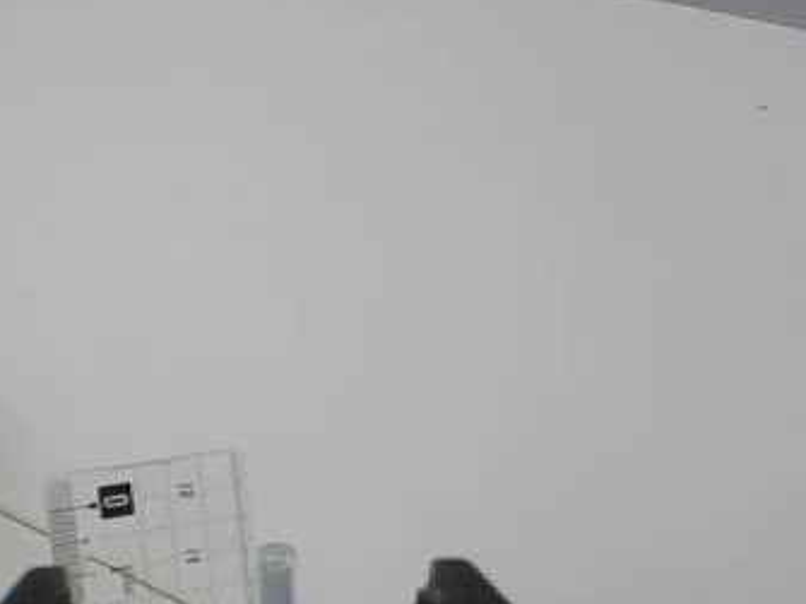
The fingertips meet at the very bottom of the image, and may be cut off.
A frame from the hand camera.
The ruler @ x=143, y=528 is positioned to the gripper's left.
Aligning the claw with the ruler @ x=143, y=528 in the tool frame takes 14 mm to the left and 27 mm down.
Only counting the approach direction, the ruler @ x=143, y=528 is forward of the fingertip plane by 54 mm.
